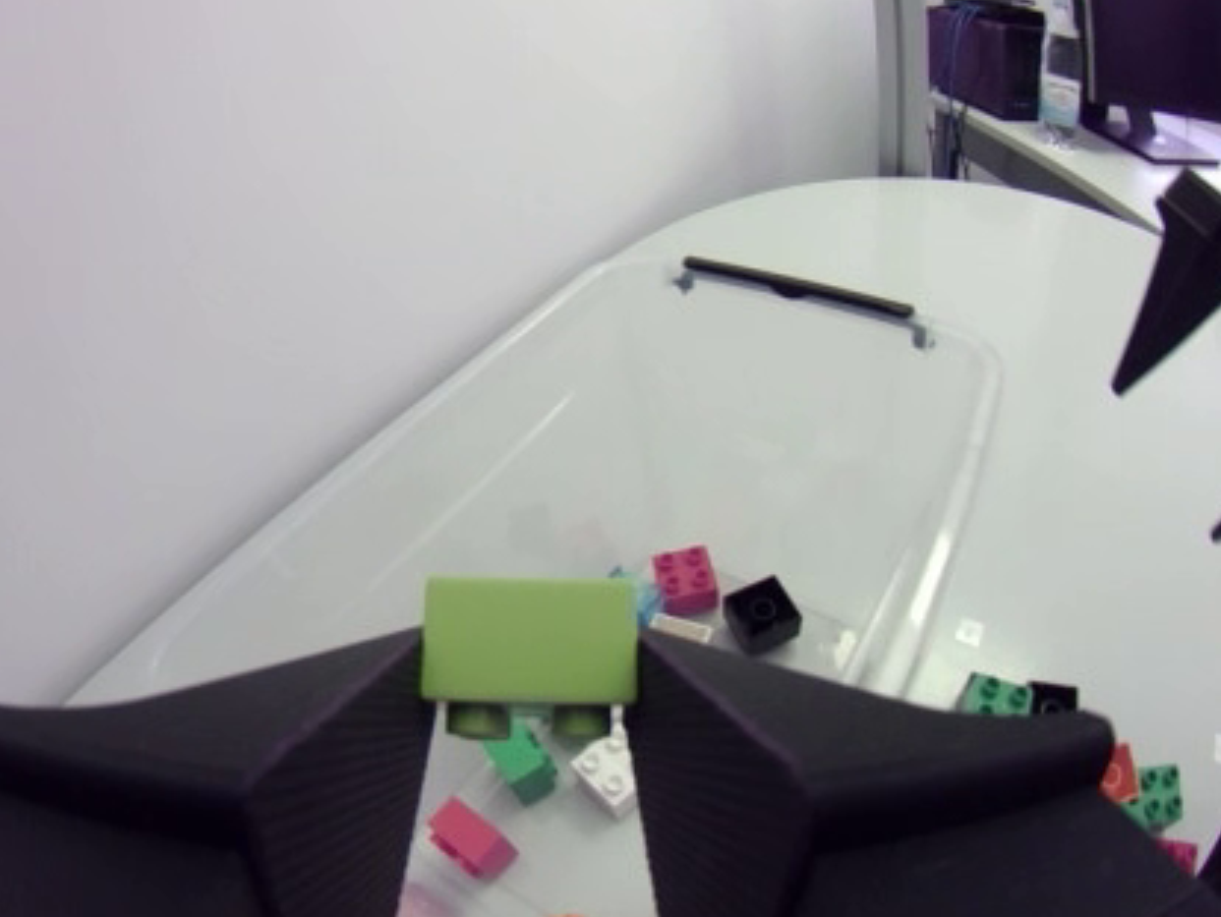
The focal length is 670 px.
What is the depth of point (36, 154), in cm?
28.9
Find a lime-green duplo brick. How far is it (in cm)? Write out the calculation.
Position in the image: (529, 638)
Endpoints: (422, 639), (634, 644)
Span in the image = sqrt((634 - 422)**2 + (644 - 639)**2) = 212 px
Actual span ~ 3.0 cm
Depth = focal length * actual span / span in the image = 670 * 3.0 / 212 = 9.5 cm
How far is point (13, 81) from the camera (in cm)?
25.5
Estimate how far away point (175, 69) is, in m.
0.334
